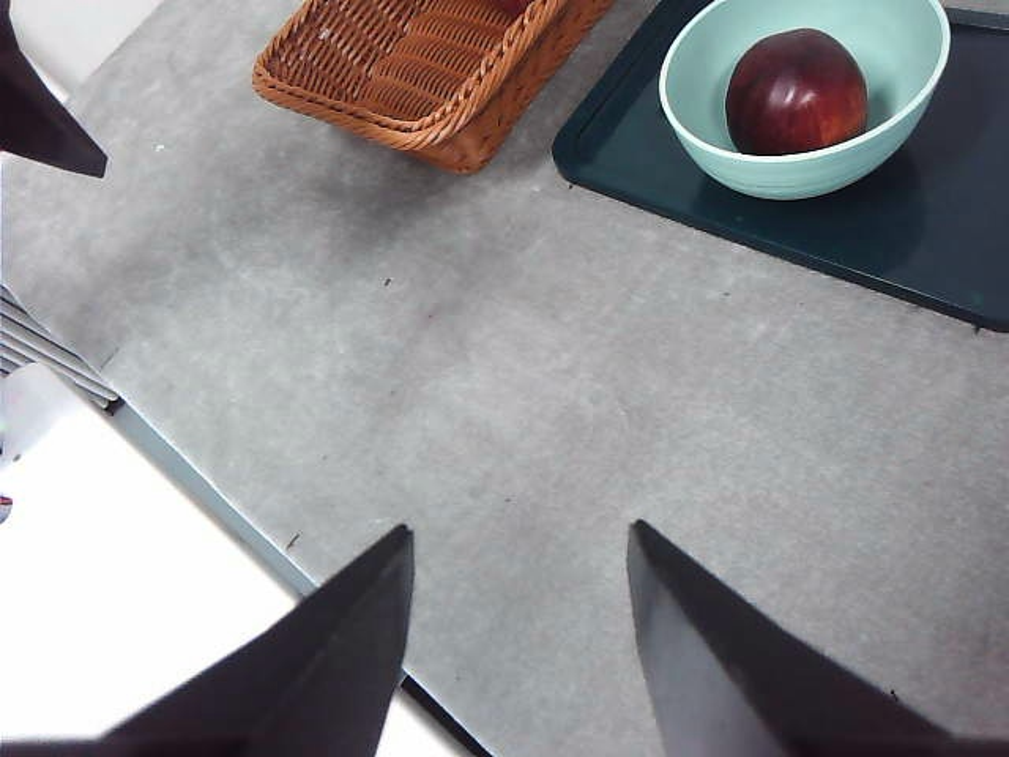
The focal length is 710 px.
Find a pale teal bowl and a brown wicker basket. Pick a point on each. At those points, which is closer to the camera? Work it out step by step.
Pale teal bowl: pixel (899, 38), depth ~ 32.4 cm
Brown wicker basket: pixel (432, 79), depth ~ 48.5 cm
Comparison: 32.4 < 48.5
Answer: pale teal bowl
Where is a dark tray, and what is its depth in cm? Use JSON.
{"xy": [916, 232], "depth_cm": 31.8}
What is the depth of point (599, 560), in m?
0.304
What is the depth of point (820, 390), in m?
0.304
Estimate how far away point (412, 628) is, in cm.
32.0
